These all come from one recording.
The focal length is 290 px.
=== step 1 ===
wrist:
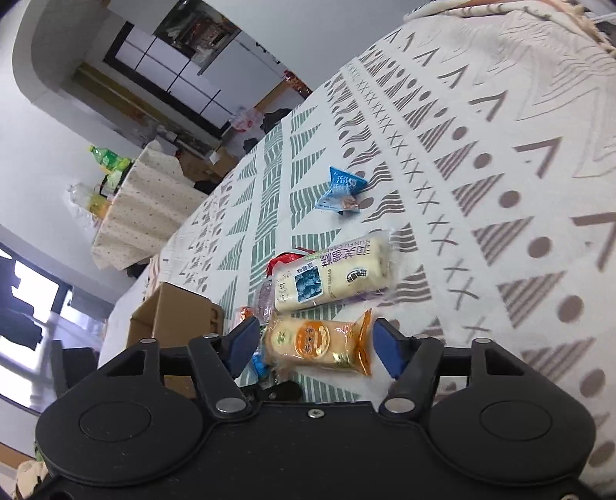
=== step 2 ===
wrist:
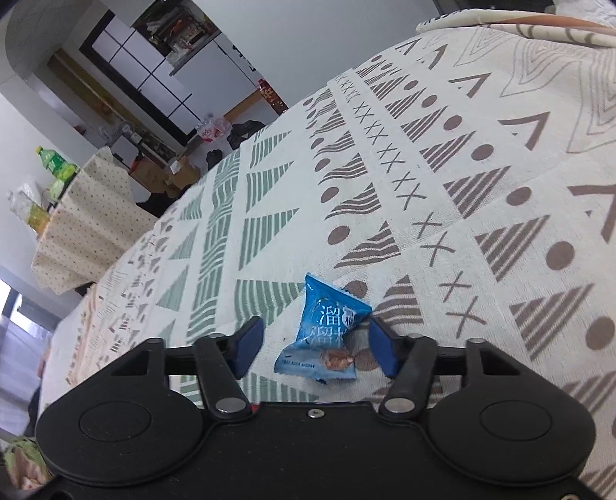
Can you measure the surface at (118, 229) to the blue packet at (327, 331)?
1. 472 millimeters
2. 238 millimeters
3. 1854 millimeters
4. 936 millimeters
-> 4. 936 millimeters
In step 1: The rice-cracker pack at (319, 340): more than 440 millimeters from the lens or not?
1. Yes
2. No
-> 2. No
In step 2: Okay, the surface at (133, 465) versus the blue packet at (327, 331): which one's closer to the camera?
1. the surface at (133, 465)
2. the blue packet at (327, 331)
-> 1. the surface at (133, 465)
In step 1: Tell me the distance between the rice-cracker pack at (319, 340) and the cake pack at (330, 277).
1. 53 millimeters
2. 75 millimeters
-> 1. 53 millimeters
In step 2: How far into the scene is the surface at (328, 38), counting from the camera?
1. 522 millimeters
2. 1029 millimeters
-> 2. 1029 millimeters
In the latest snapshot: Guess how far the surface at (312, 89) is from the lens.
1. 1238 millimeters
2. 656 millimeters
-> 1. 1238 millimeters
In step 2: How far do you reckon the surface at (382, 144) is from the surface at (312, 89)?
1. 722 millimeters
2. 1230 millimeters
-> 2. 1230 millimeters
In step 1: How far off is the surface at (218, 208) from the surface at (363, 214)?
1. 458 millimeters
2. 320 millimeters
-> 1. 458 millimeters
